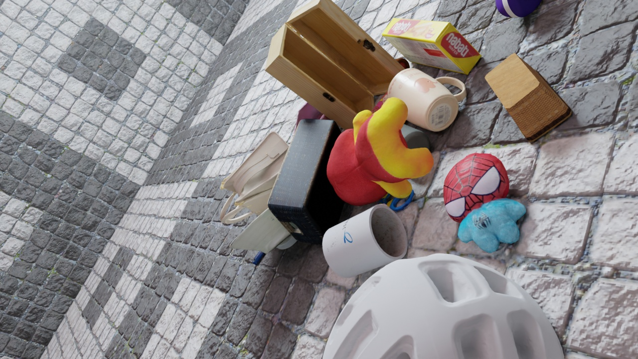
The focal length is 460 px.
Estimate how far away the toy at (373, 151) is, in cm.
71.4
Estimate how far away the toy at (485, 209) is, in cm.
57.1
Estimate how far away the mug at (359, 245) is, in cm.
69.6
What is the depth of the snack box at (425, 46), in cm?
83.3
